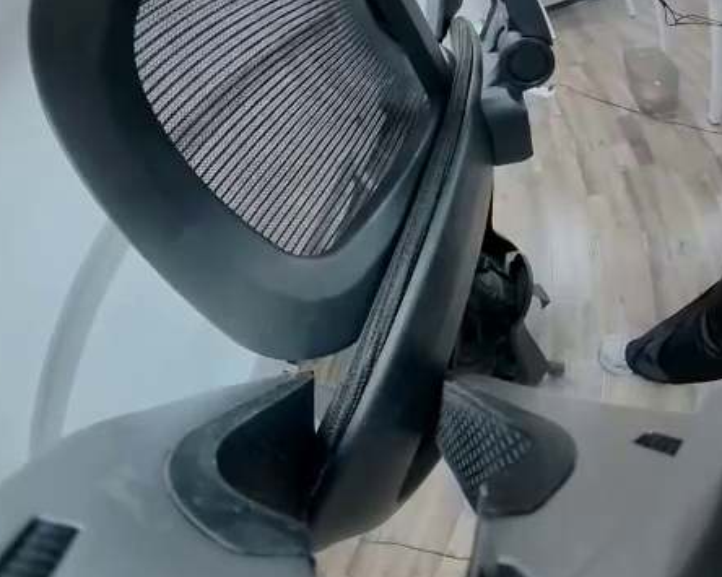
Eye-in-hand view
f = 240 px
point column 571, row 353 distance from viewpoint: 69 cm
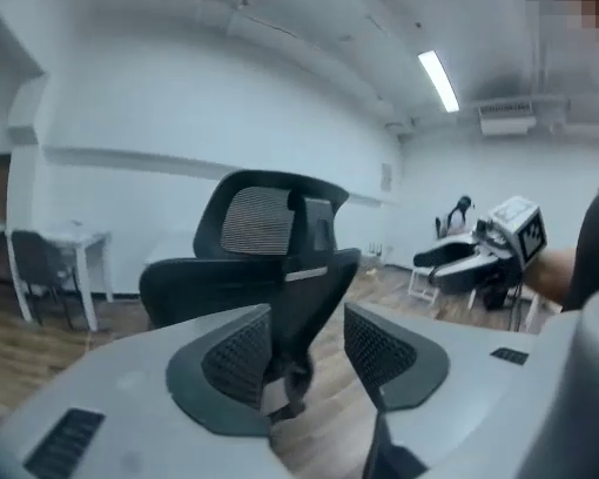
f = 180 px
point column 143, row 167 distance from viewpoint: 123 cm
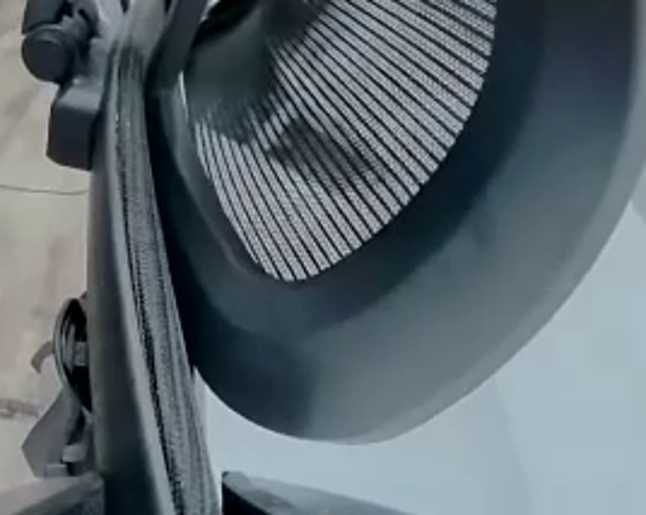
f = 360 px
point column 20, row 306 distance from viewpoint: 81 cm
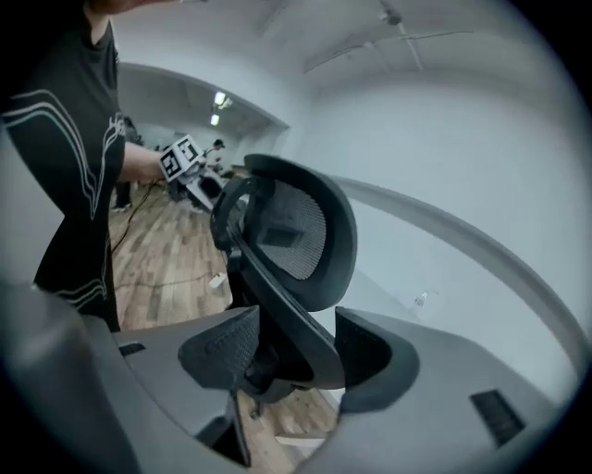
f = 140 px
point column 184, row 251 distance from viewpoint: 142 cm
